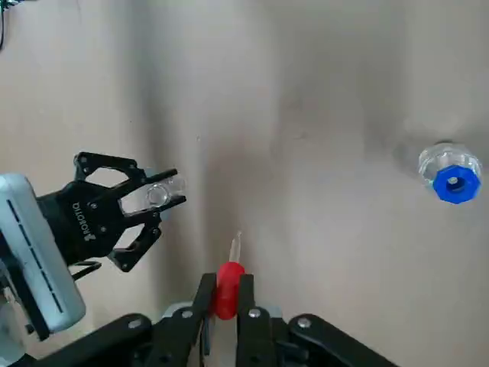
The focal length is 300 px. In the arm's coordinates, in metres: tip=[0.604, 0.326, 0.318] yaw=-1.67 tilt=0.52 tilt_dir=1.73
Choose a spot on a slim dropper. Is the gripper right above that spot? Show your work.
Slim dropper: at (227, 294)
Going straight down, the gripper lands at: (346, 175)
Gap right in the picture ≈ 0.007 m, after correcting for the viewing angle (in raw pixels, the point is left of the landing spot)
Gap up in the picture ≈ 0.005 m, after correcting for the viewing angle (in raw pixels, the point is below the landing spot)
Picture right, in the arm's axes = (cos(yaw), sin(yaw)) = (cos(-1.67), sin(-1.67)) = (-0.099, -0.995)
Picture up, in the arm's axes = (-sin(yaw), cos(yaw)) = (0.995, -0.099)
Move = gap right × picture right + gap up × picture up = 0.007 × (-0.099, -0.995) + 0.005 × (0.995, -0.099) = (0.004, -0.007) m
Target = tip + move = (0.604, 0.326) + (0.004, -0.007) = (0.608, 0.319) m
Length of the move = √(0.004² + (-0.007)²) = 0.008 m
Lined up (within 0.02 m)? 0.008 < 0.02, so yes
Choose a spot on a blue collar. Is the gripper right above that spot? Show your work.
Blue collar: at (458, 183)
Going straight down, the gripper lands at: (346, 175)
Gap right in the picture ≈ 0.121 m
Gap up in the picture ≈ 0.020 m, after correcting for the viewing angle (in raw pixels, the point is below the landing spot)
Picture right, in the arm's axes = (cos(yaw), sin(yaw)) = (cos(-1.67), sin(-1.67)) = (-0.099, -0.995)
Picture up, in the arm's axes = (-sin(yaw), cos(yaw)) = (0.995, -0.099)
Move = gap right × picture right + gap up × picture up = 0.121 × (-0.099, -0.995) + 0.020 × (0.995, -0.099) = (0.008, -0.122) m
Target = tip + move = (0.604, 0.326) + (0.008, -0.122) = (0.612, 0.204) m
Length of the move = √(0.008² + (-0.122)²) = 0.122 m
Lined up (within 0.02 m)? 0.122 ≥ 0.02, so no
